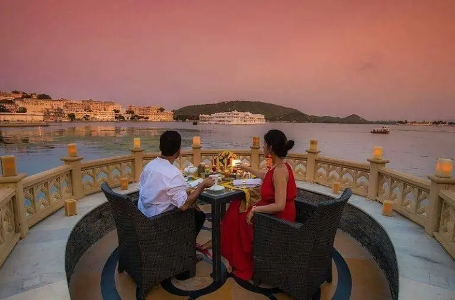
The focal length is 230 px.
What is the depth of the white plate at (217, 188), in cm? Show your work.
Edge pixels: (206, 189), (225, 189)
True size ≈ 20.6 cm
Size in pixels = 225 − 206 = 19 px
Distance = focal length × true size ÷ size in pixels = 230 × 20.6 ÷ 19 = 249.4 cm
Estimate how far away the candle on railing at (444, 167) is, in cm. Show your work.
Edge pixels: (444, 157), (444, 177)
True size ≈ 23.7 cm
Size in pixels = 177 − 157 = 20 px
Distance = focal length × true size ÷ size in pixels = 230 × 23.7 ÷ 20 = 272.6 cm
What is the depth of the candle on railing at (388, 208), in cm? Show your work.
Edge pixels: (388, 200), (386, 216)
True size ≈ 24.8 cm
Size in pixels = √((388 − 386)² + (216 − 200)²) = 16 px
Distance = focal length × true size ÷ size in pixels = 230 × 24.8 ÷ 16 = 356.5 cm
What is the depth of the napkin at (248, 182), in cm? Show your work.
Edge pixels: (232, 182), (260, 181)
True size ≈ 34.6 cm
Size in pixels = √((260 − 232)² + (182 − 181)²) = 28 px
Distance = focal length × true size ÷ size in pixels = 230 × 34.6 ÷ 28 = 284.2 cm
